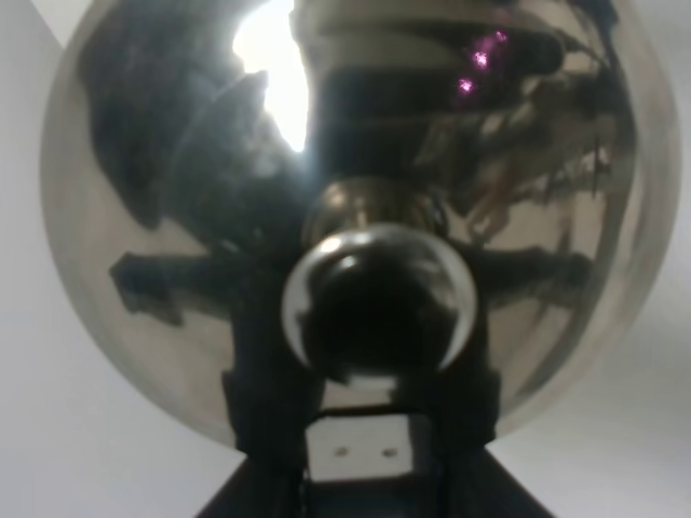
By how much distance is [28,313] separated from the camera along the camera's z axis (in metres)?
0.32

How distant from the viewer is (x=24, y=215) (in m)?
0.33

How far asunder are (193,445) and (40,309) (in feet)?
0.34

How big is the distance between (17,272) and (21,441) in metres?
0.08

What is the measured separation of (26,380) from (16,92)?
14.5 cm

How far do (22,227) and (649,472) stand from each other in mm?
293

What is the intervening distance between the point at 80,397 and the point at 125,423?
0.083 ft

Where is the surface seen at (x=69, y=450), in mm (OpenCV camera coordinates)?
(-129, 91, 311)

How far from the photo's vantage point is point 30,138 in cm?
33.9

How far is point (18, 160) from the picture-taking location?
13.19 inches

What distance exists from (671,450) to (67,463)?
255 millimetres

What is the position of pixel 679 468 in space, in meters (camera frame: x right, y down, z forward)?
(0.102, 0.064, 0.200)

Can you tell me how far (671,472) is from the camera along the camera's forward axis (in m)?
0.20

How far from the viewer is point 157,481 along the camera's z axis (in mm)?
328

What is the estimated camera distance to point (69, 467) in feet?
1.02

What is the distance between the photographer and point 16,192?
13.03 inches

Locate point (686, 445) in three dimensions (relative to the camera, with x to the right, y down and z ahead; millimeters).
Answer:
(101, 56, 195)

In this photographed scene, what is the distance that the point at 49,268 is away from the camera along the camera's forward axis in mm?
330
